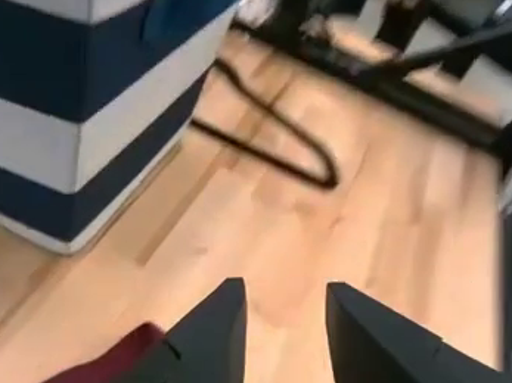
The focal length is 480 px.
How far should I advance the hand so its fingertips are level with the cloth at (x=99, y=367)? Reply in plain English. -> Moving straight along its axis, the tool tip reaches the level of the cloth at (x=99, y=367) after 17.2 cm.
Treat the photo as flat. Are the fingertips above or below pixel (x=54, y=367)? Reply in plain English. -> In the photo, the fingertips are above pixel (x=54, y=367).
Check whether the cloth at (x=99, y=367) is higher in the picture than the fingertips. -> No.
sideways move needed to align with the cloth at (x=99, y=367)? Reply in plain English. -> The lateral shift required before the jaws line up with the cloth at (x=99, y=367) is 10.8 cm to the left.
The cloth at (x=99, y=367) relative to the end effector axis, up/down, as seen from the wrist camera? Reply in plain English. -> The up/down move of the end effector in its own frame that lines it up with the cloth at (x=99, y=367) is 15.1 cm down.
